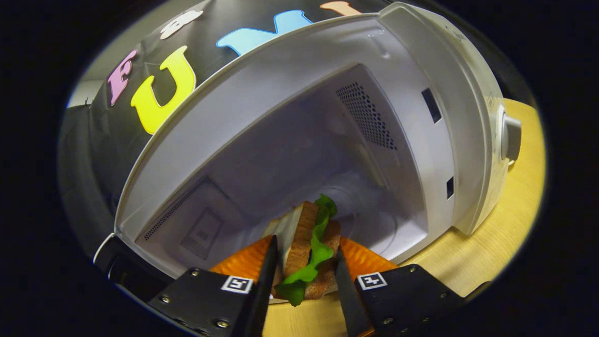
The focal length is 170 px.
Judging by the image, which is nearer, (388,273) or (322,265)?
(388,273)

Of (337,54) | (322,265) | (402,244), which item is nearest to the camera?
(337,54)

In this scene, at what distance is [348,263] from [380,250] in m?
0.079

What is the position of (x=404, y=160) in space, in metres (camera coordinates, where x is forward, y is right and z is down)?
(0.096, 0.072, -0.006)

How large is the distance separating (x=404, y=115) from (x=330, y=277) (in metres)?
0.130

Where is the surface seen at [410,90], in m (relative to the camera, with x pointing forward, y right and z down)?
(0.063, 0.059, -0.047)

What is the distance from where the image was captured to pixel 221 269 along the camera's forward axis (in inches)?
2.91

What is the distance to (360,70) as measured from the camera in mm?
64

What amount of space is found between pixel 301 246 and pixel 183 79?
22.42 inches

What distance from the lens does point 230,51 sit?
1.124 feet

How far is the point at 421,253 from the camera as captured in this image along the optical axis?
12.7 centimetres

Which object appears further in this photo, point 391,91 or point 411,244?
point 411,244

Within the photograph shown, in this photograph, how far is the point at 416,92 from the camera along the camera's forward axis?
0.063 m

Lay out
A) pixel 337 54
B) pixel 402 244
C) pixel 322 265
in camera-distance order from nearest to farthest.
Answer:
1. pixel 337 54
2. pixel 322 265
3. pixel 402 244

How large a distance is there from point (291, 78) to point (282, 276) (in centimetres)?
13.2

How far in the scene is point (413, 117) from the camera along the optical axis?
70 millimetres

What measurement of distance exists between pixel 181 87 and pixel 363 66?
1.751ft

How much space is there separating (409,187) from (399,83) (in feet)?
0.302

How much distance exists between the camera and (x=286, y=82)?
60 millimetres

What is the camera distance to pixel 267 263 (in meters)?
0.091

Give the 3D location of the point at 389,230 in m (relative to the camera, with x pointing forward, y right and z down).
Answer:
(0.151, 0.101, 0.079)

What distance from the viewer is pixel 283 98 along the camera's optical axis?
63mm

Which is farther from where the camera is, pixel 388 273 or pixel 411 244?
pixel 411 244
